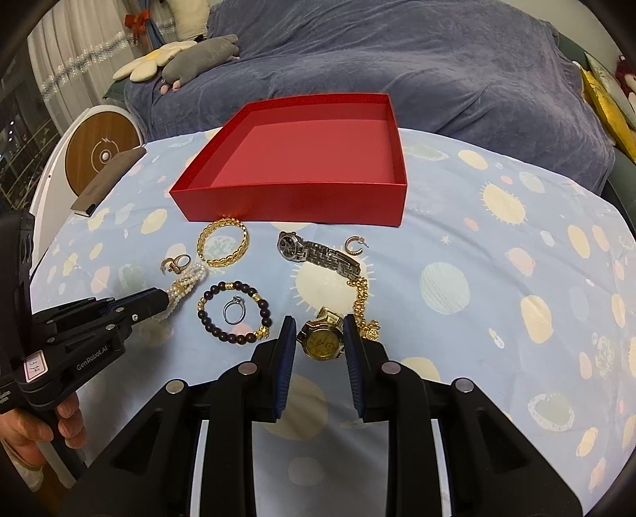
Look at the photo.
What's the range from the camera to the surface at column 140, row 360 (centimeters)? Format: JSON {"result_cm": 17.0}
Compute the depth of the surface at column 259, row 126 in camera coordinates. Use centimeters. Format: JSON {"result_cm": 38.4}
How far is the surface at column 483, row 341 to the surface at column 417, row 94 (centimeters)? Format: JSON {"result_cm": 71.8}
For the surface at column 186, row 118 and the surface at column 483, row 341, how much farther from the camera is the first (centimeters)? Format: JSON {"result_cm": 67.4}
Tell me which of the surface at column 136, row 290 and the surface at column 151, row 216 sits nearer to the lens. Format: JSON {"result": "surface at column 136, row 290"}
Measure the straight-line distance from the surface at column 140, row 360 to the surface at column 136, row 290. Use centimeters. Format: JSON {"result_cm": 8.2}
Along the viewing direction, how far away is the surface at column 417, row 94 (centimeters)? Format: JSON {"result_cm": 57.1}
